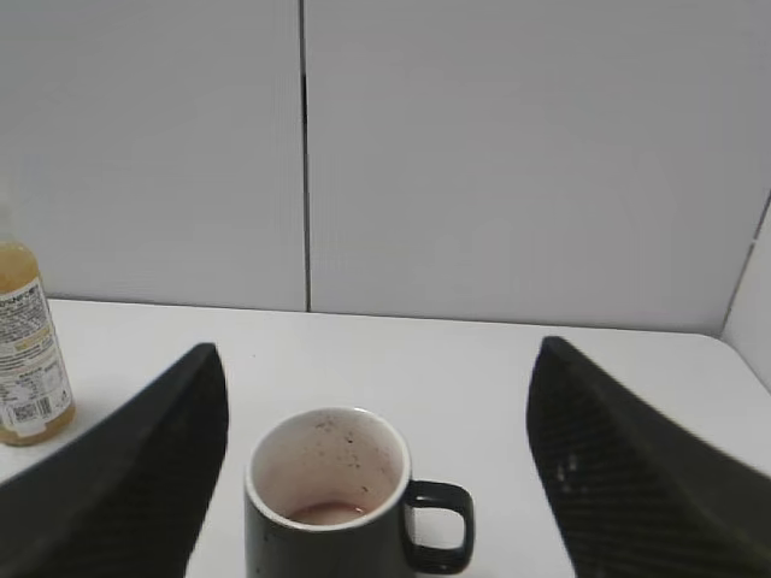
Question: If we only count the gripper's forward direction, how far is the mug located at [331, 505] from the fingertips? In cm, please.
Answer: I'd say 16.0 cm.

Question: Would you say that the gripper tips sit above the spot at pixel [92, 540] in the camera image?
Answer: Yes.

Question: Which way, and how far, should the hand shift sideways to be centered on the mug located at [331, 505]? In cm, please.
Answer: 2.7 cm left to line up with the mug located at [331, 505].

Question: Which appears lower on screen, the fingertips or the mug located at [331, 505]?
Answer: The mug located at [331, 505] is lower in the image.

